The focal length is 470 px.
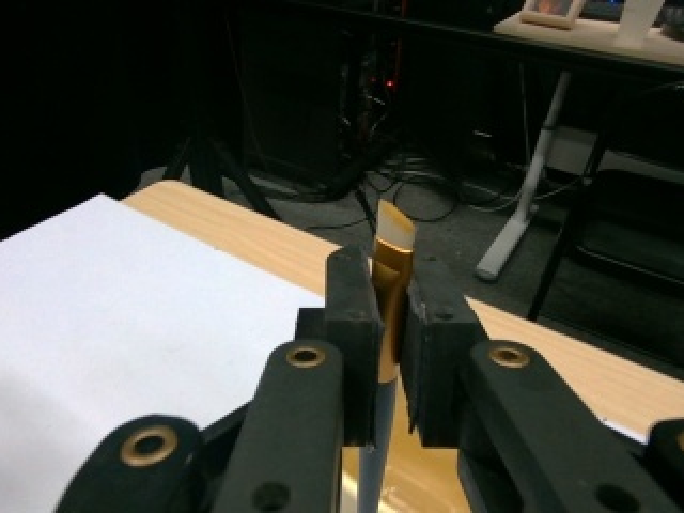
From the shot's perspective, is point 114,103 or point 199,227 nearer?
point 199,227

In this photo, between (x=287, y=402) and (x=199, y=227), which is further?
(x=199, y=227)

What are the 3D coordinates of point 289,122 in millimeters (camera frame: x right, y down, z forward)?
(-190, -485, 1683)

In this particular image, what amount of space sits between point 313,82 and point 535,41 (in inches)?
31.85

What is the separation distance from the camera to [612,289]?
1486 mm

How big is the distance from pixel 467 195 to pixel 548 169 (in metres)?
0.36

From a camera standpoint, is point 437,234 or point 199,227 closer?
point 199,227

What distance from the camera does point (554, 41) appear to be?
3.177 feet

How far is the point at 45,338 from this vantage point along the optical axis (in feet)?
1.33

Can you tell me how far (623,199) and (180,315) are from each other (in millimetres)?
994

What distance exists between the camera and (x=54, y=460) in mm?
320

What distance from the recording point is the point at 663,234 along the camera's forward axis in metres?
0.94

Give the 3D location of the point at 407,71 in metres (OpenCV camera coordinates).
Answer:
(0.278, -0.789, 1.978)

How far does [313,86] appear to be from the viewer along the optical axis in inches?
62.28

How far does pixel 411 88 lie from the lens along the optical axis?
2.00m

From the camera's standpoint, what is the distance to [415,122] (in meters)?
2.07

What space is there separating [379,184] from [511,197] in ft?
1.79
